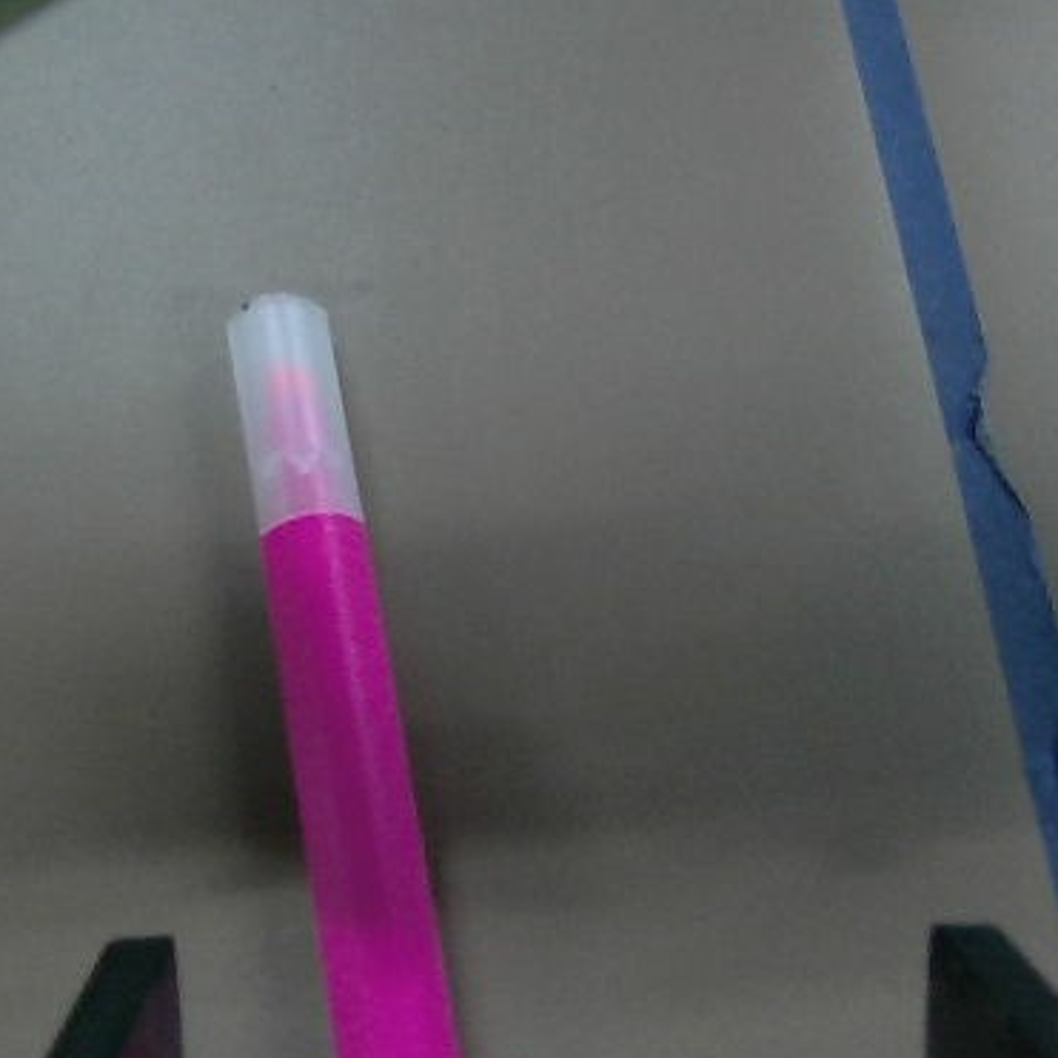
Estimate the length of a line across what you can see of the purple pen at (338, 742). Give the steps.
True span ≈ 1.5 cm
Endpoints: (292, 750), (399, 733)
Apparent span = sqrt((399 - 292)^2 + (750 - 733)^2) = 108 px
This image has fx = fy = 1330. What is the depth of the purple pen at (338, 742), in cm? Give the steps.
Depth = focal length * true span / apparent span = 1330 * 1.5 / 108 = 18.5 cm
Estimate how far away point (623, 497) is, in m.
0.201
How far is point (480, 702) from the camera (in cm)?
19.1
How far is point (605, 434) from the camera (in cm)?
20.5
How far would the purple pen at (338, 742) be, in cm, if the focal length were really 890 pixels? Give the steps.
Depth = focal length * true span / apparent span = 890 * 1.5 / 108 = 12.4 cm
